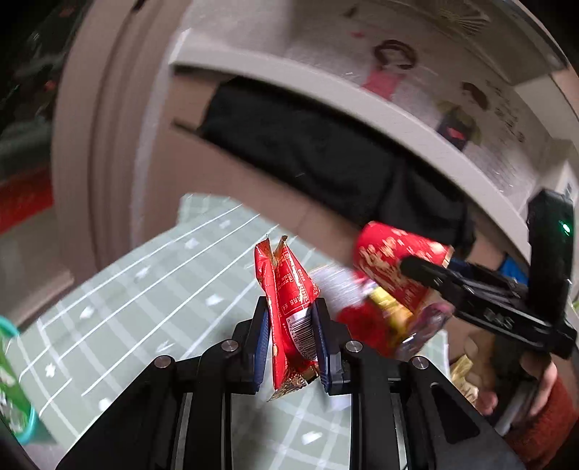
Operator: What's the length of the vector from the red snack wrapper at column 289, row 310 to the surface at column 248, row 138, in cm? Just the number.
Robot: 41.2
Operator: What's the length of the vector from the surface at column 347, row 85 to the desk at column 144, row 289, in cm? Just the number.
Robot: 44.4
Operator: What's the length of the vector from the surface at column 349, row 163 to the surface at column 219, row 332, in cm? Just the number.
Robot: 34.2
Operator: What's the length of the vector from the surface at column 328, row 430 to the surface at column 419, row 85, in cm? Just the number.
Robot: 112.1
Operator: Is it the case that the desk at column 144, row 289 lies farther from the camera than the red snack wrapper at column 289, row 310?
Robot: yep
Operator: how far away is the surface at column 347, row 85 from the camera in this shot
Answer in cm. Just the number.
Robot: 30.8
